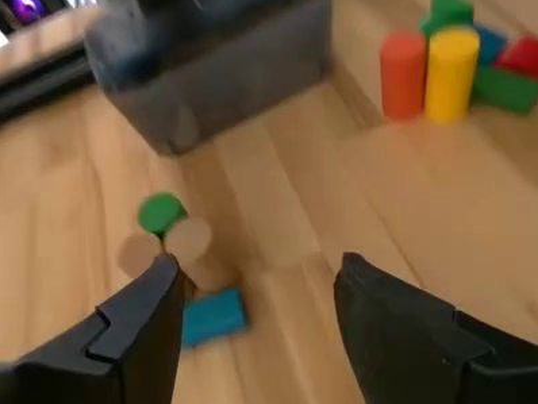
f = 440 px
The straight-line distance between the blue block seen at [214, 318] and the tan cylinder seen at [191, 239] is 5.2 cm.
In this image, the depth of the green cylinder seen at [162, 211] is roughly 29.8 cm.
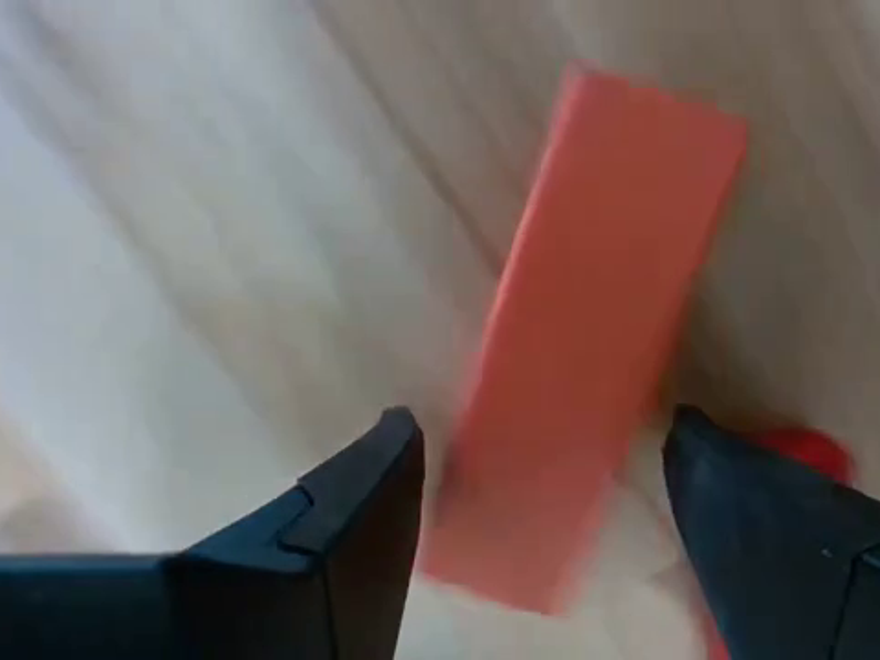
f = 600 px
In this image, the depth of the red bar seen at [593, 330] is roughly 9.9 cm.
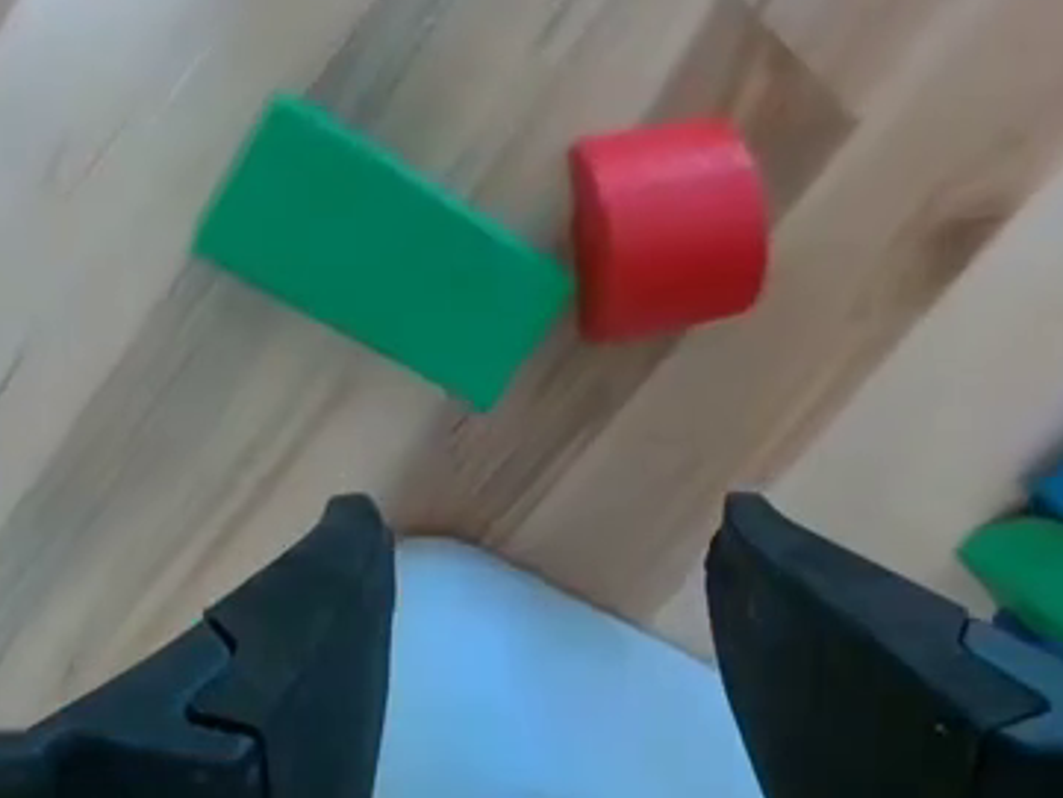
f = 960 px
In this image, the depth of the green bar seen at [384, 248] is roughly 15.8 cm.
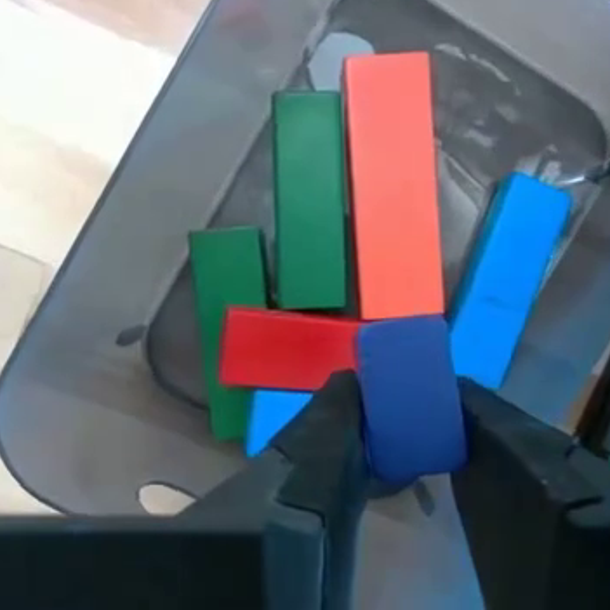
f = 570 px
In this image, the depth of the dark blue block seen at [407, 393] is roughly 8.9 cm.
